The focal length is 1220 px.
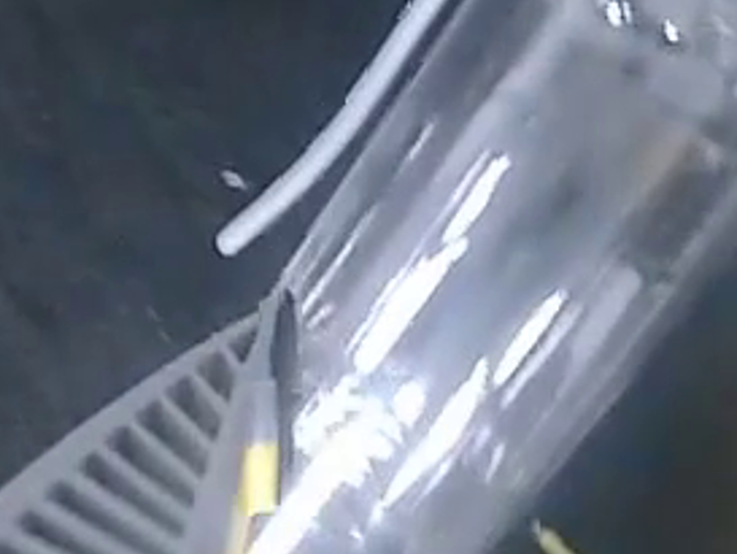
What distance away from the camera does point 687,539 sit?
0.620ft

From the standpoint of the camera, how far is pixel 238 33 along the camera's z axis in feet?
0.565

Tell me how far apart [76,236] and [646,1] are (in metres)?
0.093

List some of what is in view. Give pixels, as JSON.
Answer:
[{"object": "topless bottle", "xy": [538, 277]}]

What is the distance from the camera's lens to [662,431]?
0.184 m

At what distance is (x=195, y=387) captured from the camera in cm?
11.9

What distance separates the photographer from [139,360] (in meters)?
0.191

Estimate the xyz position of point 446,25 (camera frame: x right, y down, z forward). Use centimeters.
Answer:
(1.1, -3.4, 16.4)

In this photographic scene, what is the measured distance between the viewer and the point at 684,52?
137mm

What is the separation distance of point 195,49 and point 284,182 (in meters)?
0.023

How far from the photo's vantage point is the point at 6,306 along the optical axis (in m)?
0.192

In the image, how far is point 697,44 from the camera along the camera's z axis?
5.40 inches

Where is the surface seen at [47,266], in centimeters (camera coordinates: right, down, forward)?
(-4.8, -0.2, 18.9)

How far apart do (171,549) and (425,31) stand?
89mm

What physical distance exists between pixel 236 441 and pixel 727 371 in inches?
3.57
